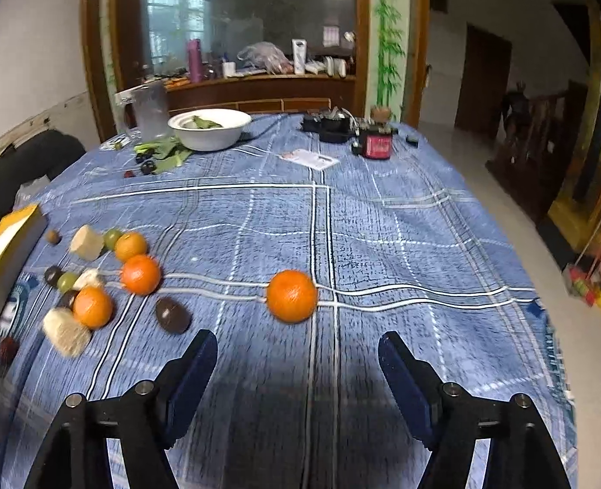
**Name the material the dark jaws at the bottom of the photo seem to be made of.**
Black plastic

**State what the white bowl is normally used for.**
Holding or serving food

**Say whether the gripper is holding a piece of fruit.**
No, the gripper is not holding any fruit.

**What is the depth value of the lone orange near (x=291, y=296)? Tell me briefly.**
Maybe 7 in.

